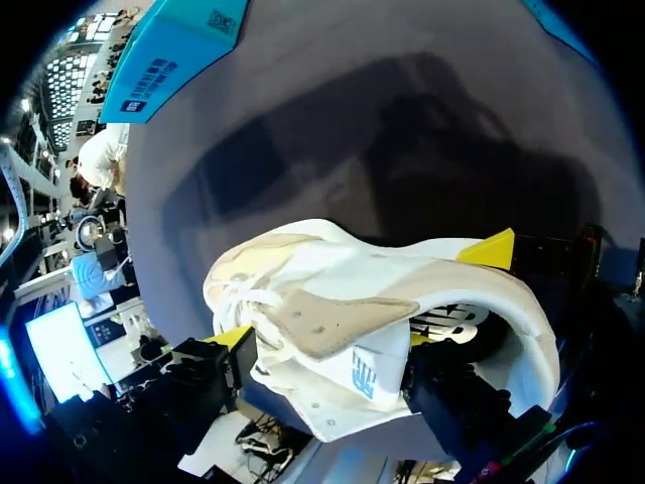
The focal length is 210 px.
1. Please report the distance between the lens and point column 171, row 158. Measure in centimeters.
27.8 centimeters
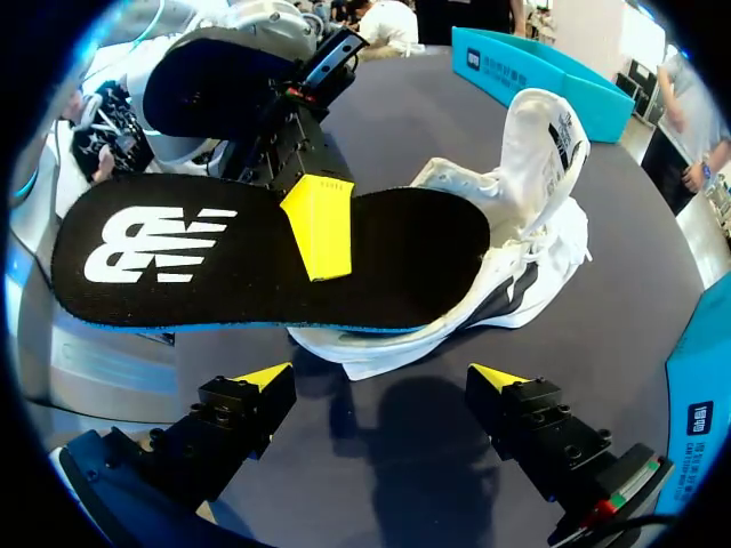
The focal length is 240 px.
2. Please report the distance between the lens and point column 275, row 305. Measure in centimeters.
7.4 centimeters
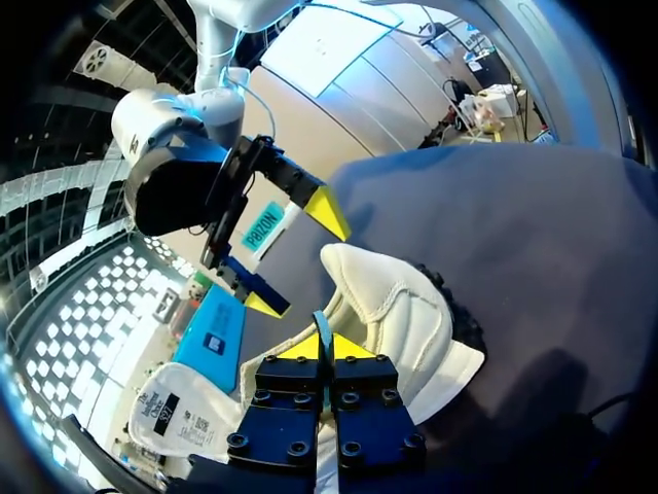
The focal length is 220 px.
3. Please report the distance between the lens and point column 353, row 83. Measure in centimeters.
168.4 centimeters
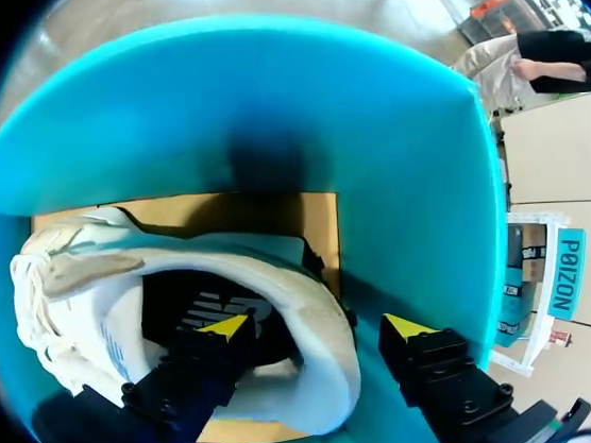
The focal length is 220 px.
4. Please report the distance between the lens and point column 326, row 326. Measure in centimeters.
6.6 centimeters
